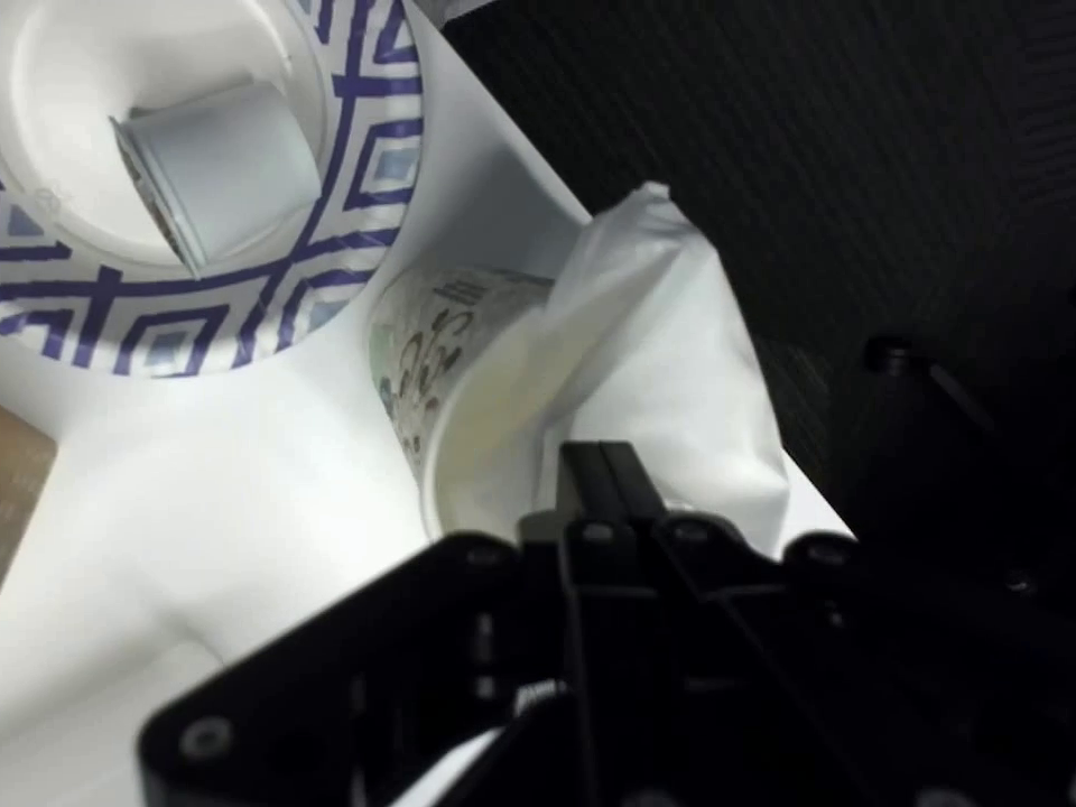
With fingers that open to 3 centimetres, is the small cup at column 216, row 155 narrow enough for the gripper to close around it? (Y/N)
N
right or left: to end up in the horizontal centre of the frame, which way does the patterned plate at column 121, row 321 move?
right
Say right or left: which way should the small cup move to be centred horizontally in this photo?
right
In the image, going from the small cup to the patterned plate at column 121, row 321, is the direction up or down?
down
